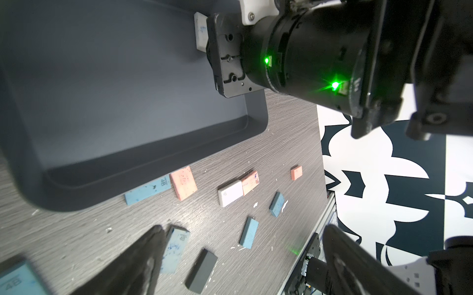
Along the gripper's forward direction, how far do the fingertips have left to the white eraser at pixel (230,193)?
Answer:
14.0 cm
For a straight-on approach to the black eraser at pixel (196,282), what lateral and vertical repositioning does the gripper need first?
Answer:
Left by 5.9 cm, down by 16.5 cm
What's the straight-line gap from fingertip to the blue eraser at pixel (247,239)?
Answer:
22.6 cm
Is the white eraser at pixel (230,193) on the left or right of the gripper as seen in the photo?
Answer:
Left
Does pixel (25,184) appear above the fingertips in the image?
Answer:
Yes
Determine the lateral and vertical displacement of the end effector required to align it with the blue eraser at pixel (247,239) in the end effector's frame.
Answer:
Right by 1.2 cm, down by 18.7 cm
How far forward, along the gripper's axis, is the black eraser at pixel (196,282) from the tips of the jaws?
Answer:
5.4 cm
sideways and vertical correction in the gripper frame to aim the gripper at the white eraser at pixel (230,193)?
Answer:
Left by 1.6 cm, down by 10.1 cm
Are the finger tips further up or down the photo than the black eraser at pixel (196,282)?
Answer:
Up
